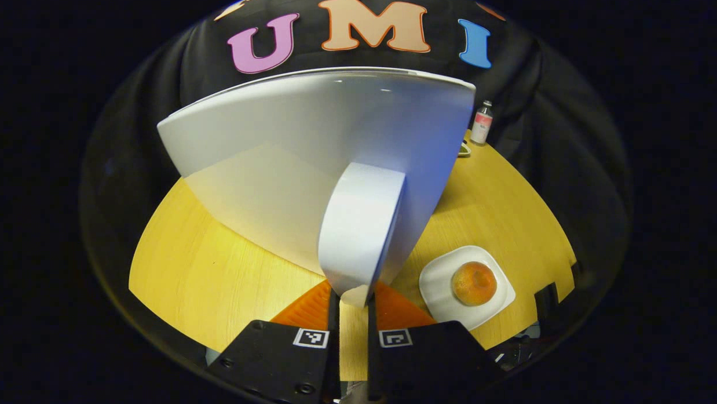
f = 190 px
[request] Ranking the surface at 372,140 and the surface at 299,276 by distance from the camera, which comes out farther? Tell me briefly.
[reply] That would be the surface at 299,276.
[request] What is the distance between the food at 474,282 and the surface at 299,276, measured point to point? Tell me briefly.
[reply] Roughly 0.233 metres.
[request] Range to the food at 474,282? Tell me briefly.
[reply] Its depth is about 0.184 metres.
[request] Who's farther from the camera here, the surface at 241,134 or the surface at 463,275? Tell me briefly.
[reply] The surface at 463,275 is further away.
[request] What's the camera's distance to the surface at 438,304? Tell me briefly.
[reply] The camera is 0.189 metres from the surface at 438,304.
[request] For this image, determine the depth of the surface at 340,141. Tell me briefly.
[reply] Somewhere near 0.071 metres.
